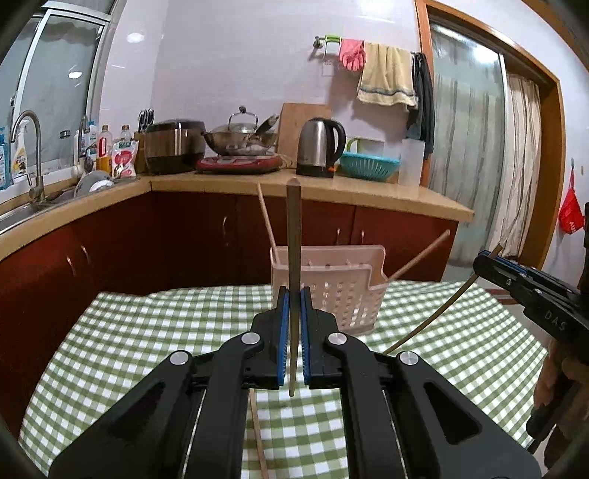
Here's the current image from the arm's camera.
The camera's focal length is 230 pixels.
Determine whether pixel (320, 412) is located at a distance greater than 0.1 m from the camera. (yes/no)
yes
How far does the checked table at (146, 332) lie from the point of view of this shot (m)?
0.317 m, roughly.
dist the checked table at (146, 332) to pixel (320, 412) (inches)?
My estimate is 12.2 in.
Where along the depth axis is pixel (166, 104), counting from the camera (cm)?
It's roughly 112.3 cm from the lens.
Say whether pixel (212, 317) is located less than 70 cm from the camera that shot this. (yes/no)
yes
